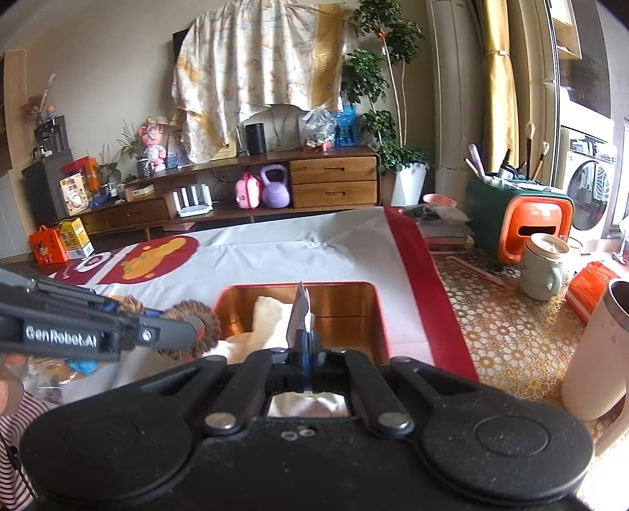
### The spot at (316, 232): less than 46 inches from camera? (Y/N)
Y.

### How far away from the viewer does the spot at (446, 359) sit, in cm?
I'd estimate 28.8 centimeters.

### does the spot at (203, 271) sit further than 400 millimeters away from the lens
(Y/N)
Y.

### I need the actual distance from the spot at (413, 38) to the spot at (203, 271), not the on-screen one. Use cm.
Straight line: 167.5 centimeters.

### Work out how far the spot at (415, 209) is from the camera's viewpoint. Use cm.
I'd estimate 51.9 centimeters.

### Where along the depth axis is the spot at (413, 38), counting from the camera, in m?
Approximately 1.204 meters.

